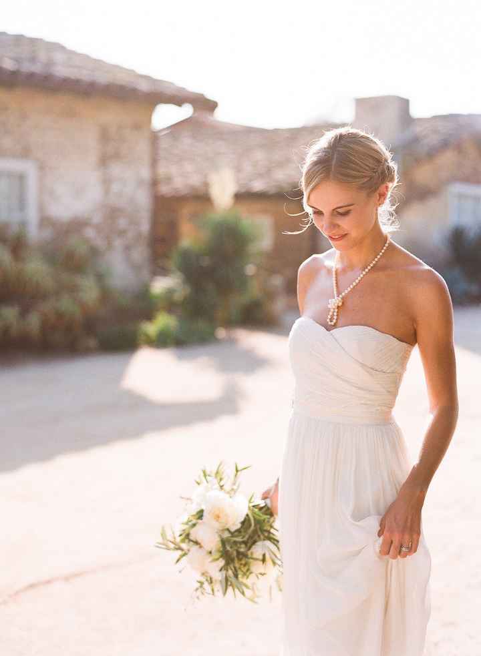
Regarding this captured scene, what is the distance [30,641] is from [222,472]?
3.49ft

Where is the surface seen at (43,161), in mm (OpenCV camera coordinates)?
(-2630, -2225, 10273)

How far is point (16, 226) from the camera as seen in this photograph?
10008 millimetres

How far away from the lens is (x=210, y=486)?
7.89 ft

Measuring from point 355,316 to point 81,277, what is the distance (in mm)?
8098

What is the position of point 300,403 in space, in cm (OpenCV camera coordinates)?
(17, 21, 213)

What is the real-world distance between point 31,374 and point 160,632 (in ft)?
18.8

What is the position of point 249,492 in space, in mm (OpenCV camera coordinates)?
(53, 973, 4566)

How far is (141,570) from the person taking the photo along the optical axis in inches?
137

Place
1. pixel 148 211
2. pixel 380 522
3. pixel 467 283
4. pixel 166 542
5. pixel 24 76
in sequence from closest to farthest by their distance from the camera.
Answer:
1. pixel 380 522
2. pixel 166 542
3. pixel 24 76
4. pixel 148 211
5. pixel 467 283

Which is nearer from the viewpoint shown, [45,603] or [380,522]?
[380,522]

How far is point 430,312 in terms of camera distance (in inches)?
73.1

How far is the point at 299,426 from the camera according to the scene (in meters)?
2.13

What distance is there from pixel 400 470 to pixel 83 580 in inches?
74.2

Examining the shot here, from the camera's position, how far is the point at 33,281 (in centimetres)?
911

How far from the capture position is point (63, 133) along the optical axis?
10406 mm

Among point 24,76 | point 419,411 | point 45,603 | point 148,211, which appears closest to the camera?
point 45,603

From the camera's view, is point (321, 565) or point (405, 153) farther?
point (405, 153)

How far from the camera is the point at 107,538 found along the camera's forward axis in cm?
385

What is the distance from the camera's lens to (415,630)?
2.00 m

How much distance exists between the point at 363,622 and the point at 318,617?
0.39 ft

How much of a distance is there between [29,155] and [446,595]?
853 cm

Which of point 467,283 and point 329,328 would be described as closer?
point 329,328
